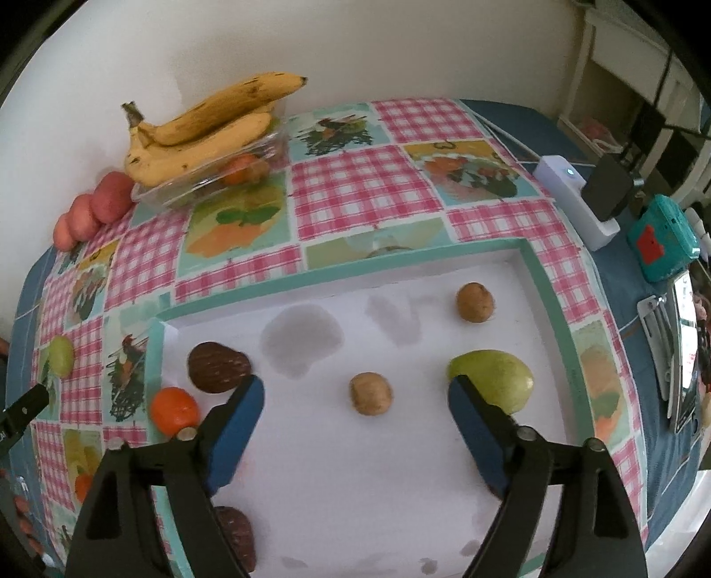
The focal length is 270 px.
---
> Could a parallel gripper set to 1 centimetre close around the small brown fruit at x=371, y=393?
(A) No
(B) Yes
A
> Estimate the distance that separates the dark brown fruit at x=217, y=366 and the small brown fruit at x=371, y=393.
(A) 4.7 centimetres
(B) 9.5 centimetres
B
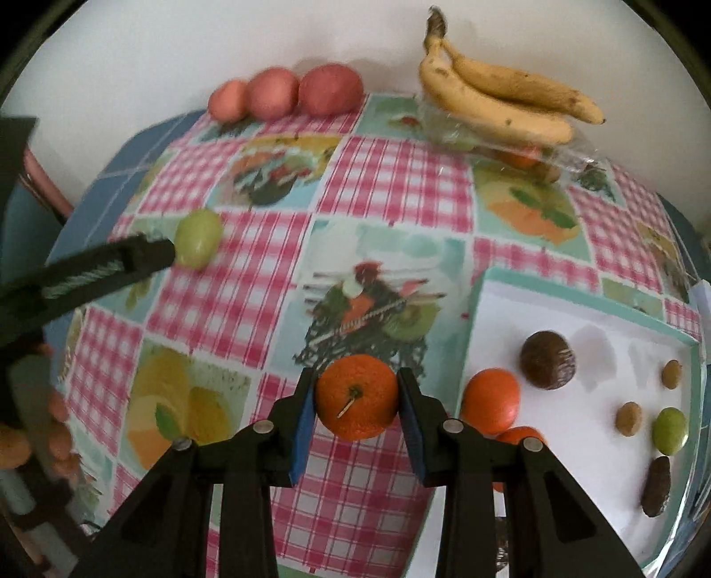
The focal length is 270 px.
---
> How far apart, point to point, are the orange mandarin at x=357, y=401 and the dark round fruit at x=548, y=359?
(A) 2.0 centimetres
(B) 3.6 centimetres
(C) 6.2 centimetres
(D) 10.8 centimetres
D
